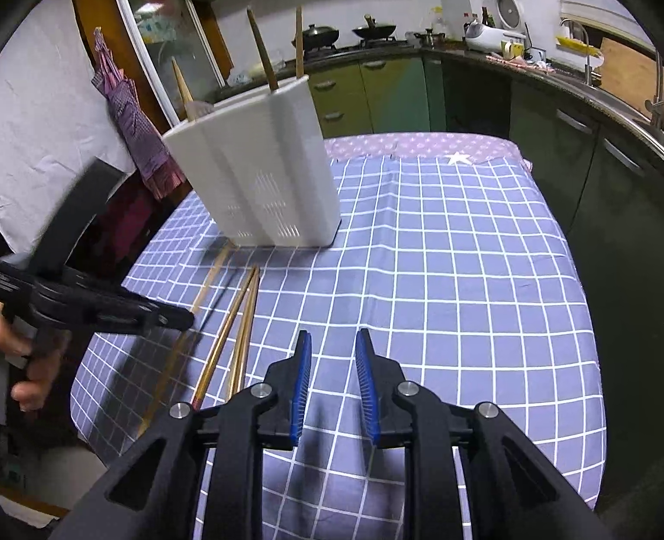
- closer one? the surface at <194, 85> / the surface at <367, 74>
- The surface at <194, 85>
- Report the depth value at the surface at <392, 229>.
- 10.3 inches
- Which is at less depth: the surface at <377, 343> or the surface at <201, 207>?
- The surface at <377, 343>
